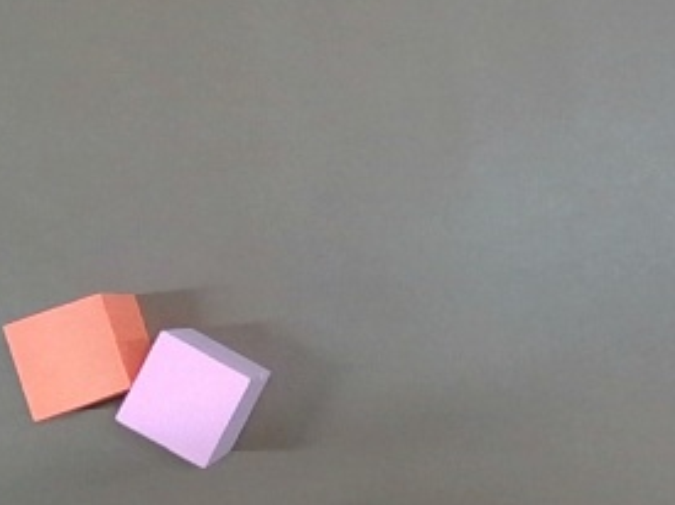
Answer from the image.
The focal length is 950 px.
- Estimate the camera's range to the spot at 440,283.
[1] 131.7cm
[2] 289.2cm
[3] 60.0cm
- [3] 60.0cm
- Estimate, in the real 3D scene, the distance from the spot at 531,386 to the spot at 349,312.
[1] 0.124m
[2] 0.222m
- [1] 0.124m
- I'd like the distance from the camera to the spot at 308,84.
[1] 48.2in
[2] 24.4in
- [2] 24.4in
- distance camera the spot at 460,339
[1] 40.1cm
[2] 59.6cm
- [2] 59.6cm
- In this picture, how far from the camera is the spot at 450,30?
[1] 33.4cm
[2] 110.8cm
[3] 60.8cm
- [3] 60.8cm
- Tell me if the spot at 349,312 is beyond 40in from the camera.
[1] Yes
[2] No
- [2] No
